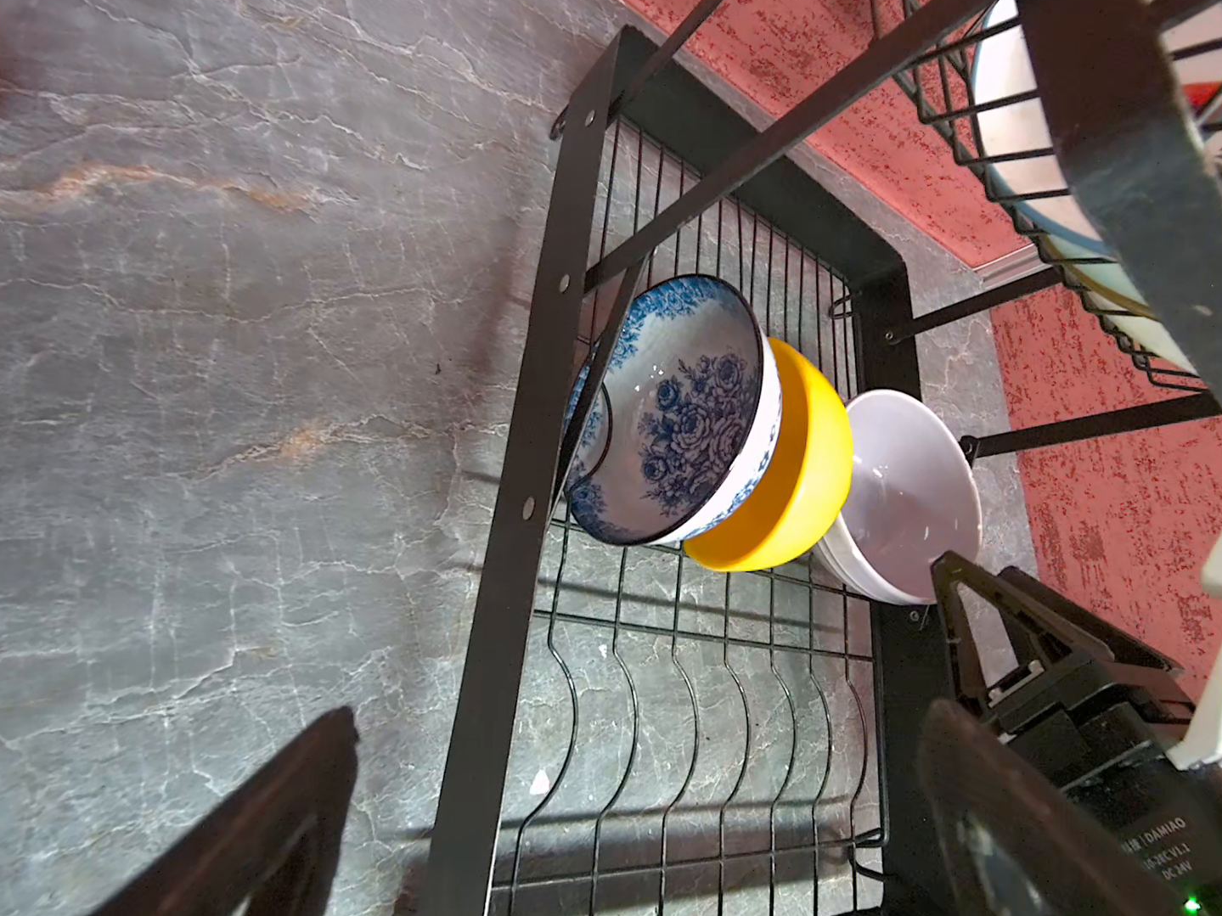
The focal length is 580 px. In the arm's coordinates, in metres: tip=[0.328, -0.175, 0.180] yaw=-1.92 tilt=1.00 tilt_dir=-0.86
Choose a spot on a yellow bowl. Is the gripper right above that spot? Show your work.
Yellow bowl: pixel (784, 519)
Where the gripper would land: (366, 687)
Gap right in the image ≈ 0.143 m
Gap up in the image ≈ 0.063 m
Image right, in the arm's axes = (cos(yaw), sin(yaw)) = (cos(-1.92), sin(-1.92)) = (-0.342, -0.940)
Image up, in the arm's axes = (-sin(yaw), cos(yaw)) = (0.940, -0.342)
Move = gap right · image right + gap up · image up = 0.143 · (-0.342, -0.940) + 0.063 · (0.940, -0.342) = (0.010, -0.156) m
New position = tip + move = (0.328, -0.175) + (0.010, -0.156) = (0.338, -0.331) m
Length of the move = √(0.010² + (-0.156)²) = 0.156 m
Lined up (within 0.02 m)? 0.156 ≥ 0.02, so no
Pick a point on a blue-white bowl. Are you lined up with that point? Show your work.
Blue-white bowl: pixel (671, 463)
Where the gripper would land: (366, 687)
Gap right in the image ≈ 0.121 m
Gap up in the image ≈ 0.095 m
Image right, in the arm's axes = (cos(yaw), sin(yaw)) = (cos(-1.92), sin(-1.92)) = (-0.342, -0.940)
Image up, in the arm's axes = (-sin(yaw), cos(yaw)) = (0.940, -0.342)
Move = gap right · image right + gap up · image up = 0.121 · (-0.342, -0.940) + 0.095 · (0.940, -0.342) = (0.048, -0.146) m
New position = tip + move = (0.328, -0.175) + (0.048, -0.146) = (0.376, -0.321) m
Length of the move = √(0.048² + (-0.146)²) = 0.154 m
Lined up (within 0.02 m)? 0.154 ≥ 0.02, so no
